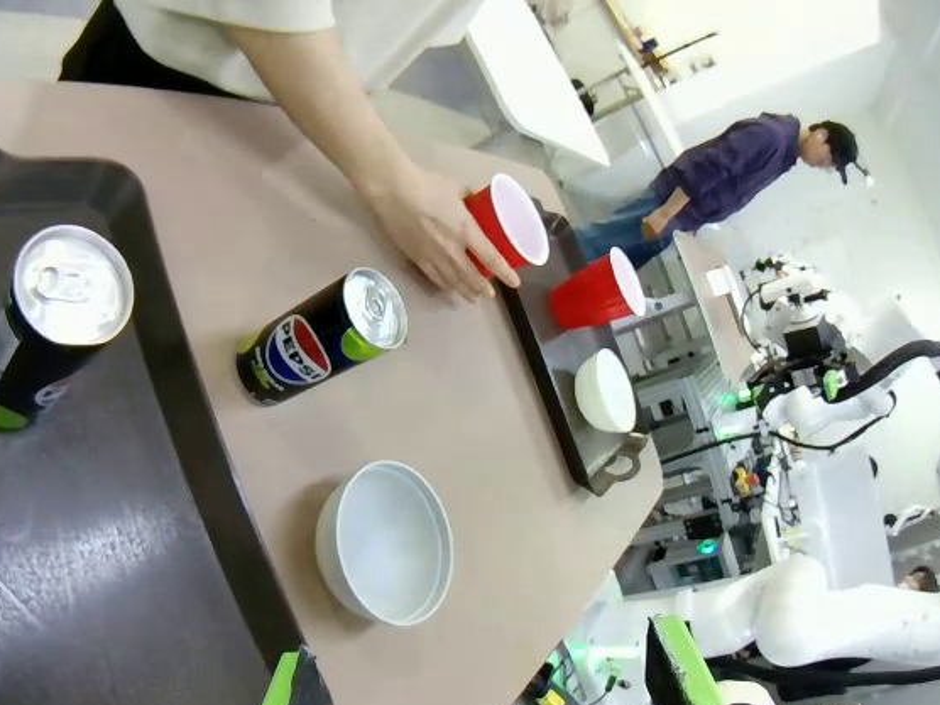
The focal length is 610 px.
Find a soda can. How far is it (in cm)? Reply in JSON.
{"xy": [352, 322], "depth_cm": 32.2}
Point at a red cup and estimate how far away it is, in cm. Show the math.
Pixel: (604, 291)
Endpoints: (585, 266), (605, 323)
Span in the image = √((605 − 585)² + (323 − 266)²) = 60 px
True span ≈ 8.3 cm
Distance from the camera = focal length × true span ÷ span in the image = 610 × 8.3 ÷ 60 = 84.4 cm
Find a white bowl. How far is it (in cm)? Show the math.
Pixel: (381, 528)
Endpoints: (384, 462), (384, 621)
Span in the image = 621 − 462 = 159 px
True span ≈ 11.4 cm
Distance from the camera = focal length × true span ÷ span in the image = 610 × 11.4 ÷ 159 = 43.7 cm
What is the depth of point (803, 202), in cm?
380.7
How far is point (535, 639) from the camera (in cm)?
62.0
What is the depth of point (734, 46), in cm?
314.6
